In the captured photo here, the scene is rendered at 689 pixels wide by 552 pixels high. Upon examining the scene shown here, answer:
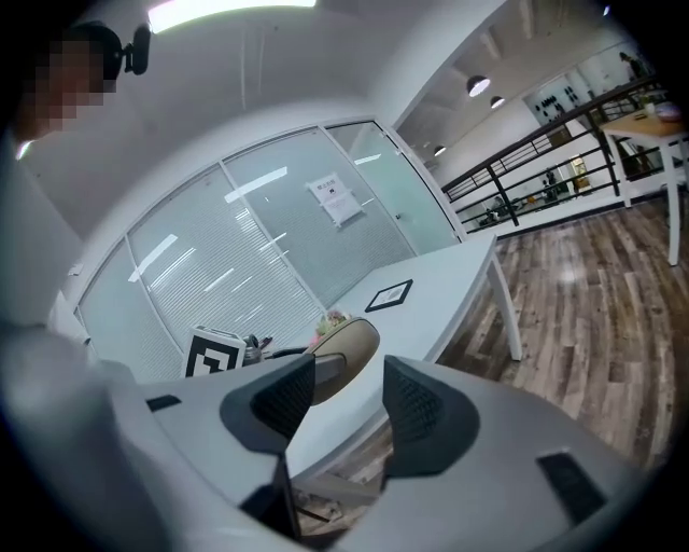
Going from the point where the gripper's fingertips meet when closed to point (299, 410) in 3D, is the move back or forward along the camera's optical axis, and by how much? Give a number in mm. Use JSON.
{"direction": "back", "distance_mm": 18}

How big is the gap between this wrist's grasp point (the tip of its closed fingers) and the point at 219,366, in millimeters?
124

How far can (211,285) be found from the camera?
98.5 centimetres

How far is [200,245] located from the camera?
0.97 meters

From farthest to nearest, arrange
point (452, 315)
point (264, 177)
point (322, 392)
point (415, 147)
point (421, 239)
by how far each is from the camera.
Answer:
point (415, 147) > point (421, 239) > point (264, 177) > point (452, 315) > point (322, 392)

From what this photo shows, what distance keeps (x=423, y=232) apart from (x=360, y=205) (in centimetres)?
83.4

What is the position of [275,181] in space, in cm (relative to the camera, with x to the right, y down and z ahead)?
(-62.5, -82.3, 121.7)

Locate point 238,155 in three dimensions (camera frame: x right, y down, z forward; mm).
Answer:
(-997, -1110, 1116)

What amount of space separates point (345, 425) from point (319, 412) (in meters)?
0.10

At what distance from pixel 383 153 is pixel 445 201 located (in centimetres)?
102.5

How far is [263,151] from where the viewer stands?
120.0 centimetres

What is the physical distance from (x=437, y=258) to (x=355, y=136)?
190.7 centimetres

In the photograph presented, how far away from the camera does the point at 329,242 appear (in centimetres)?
133.3

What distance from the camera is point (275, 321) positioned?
1115 mm

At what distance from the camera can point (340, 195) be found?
140.3cm

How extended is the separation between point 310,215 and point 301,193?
0.22 meters

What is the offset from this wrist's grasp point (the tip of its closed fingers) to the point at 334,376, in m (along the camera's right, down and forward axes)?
(-0.010, 0.071, 0.078)

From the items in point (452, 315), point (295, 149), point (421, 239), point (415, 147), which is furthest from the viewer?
point (415, 147)

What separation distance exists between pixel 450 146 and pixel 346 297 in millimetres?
5868

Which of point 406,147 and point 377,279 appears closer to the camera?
point 377,279

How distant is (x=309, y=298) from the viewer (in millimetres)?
1223

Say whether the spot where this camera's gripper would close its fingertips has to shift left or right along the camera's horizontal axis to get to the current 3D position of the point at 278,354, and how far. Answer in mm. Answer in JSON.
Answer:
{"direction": "left", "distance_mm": 99}

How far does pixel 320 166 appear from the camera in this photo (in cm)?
137.5

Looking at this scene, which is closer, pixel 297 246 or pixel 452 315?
pixel 452 315

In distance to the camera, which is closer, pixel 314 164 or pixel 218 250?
pixel 218 250

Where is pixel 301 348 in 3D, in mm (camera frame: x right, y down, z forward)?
(-78, 123, 260)

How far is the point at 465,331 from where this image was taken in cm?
108.2
